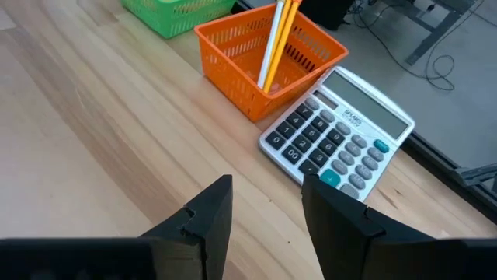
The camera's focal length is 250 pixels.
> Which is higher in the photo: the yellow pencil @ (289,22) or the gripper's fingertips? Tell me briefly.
The yellow pencil @ (289,22) is higher in the photo.
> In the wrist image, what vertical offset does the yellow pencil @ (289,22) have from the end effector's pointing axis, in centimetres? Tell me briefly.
8.3 centimeters up in the tool frame.
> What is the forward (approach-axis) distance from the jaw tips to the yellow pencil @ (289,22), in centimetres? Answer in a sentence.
The yellow pencil @ (289,22) is 24.6 centimeters ahead.
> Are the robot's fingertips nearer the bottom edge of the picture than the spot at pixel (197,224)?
No.
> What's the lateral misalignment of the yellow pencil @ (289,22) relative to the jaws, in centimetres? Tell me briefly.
About 4.2 centimeters to the right, I think.
